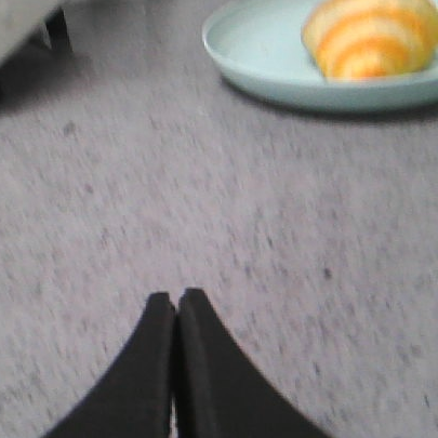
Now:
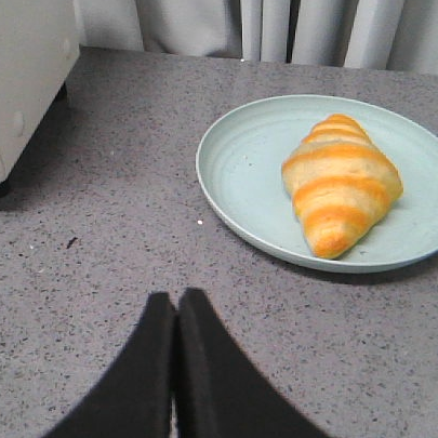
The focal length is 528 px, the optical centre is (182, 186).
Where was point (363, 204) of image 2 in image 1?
[399, 34]
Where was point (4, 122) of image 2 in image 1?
out of view
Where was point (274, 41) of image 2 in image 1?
out of view
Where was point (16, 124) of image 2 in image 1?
[2, 15]
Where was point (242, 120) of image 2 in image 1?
[253, 14]
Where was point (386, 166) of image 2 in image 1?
out of view
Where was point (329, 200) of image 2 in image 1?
[358, 35]
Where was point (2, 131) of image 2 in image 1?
out of view
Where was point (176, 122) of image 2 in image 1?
[183, 36]
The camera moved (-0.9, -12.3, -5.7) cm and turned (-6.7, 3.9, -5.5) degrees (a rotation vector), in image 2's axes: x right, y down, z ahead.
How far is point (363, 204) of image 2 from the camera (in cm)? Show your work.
In image 1: (399, 34)
Lens distortion: small
With the camera's turn undone = (399, 34) rotated by (6.7, -3.9, 5.5) degrees = (382, -10)
Parallax in y = -10 − 204 = -214 px
Pixels from centre = -10 − 186 = -196 px
Depth = (focal length × move down − pixels from centre × move ahead) ÷ parallax = (528 × (-12.3) − (-196) × (-5.7)) ÷ (-214) = (-6494.4 − 1117.2) ÷ (-214) = -7611.6 ÷ (-214) = 35.6 cm
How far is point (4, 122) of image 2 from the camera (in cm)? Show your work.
In image 1: out of view, so can't triangulate
Depth ≈ 37.0 cm
